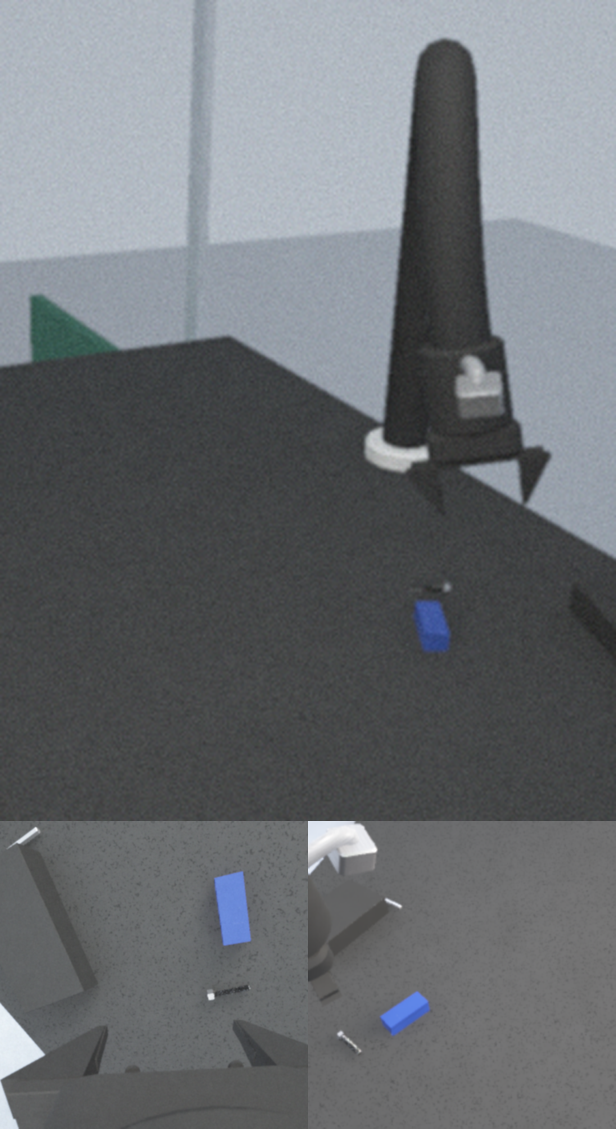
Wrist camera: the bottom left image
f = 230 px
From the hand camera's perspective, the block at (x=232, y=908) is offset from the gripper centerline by 6 centimetres up.
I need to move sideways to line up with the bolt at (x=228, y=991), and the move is 6 centimetres right.
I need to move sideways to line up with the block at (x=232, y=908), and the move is 5 centimetres right.
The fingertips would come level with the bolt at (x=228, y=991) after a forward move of 7 centimetres.
